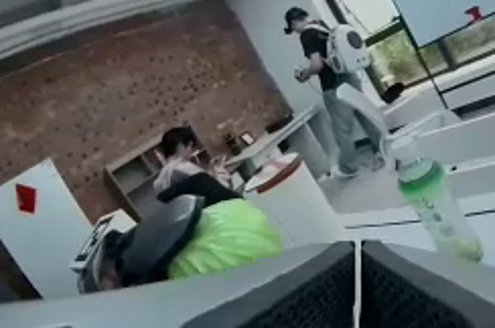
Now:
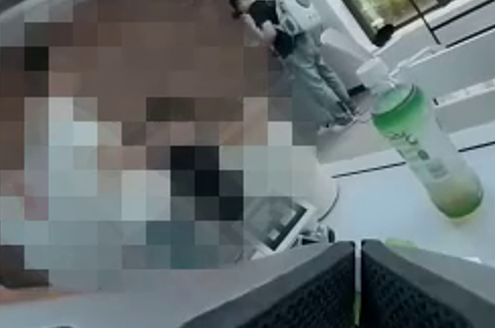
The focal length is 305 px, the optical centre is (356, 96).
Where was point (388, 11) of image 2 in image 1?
[399, 69]
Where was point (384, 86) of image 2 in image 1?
[406, 156]
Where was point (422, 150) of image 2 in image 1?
[437, 213]
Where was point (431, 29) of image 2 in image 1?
[439, 92]
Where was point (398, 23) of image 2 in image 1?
[408, 82]
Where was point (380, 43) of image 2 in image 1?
[389, 100]
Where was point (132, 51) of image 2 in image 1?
[150, 77]
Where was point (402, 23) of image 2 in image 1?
[412, 82]
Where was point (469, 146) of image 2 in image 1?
[474, 212]
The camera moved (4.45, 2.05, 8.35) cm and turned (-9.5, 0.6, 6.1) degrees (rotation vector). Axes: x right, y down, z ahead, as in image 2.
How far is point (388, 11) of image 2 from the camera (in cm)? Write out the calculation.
In image 1: (399, 69)
Lens distortion: small
Without the rotation = (399, 69) rotated by (9.5, -0.6, -6.1) degrees = (391, 13)
Parallax in x = 391 - 388 = 3 px, too small to triangulate
Depth ≈ 336.2 cm
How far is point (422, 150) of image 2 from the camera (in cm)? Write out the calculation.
In image 1: (437, 213)
Lens distortion: too large to triangulate
Depth ≈ 31.5 cm
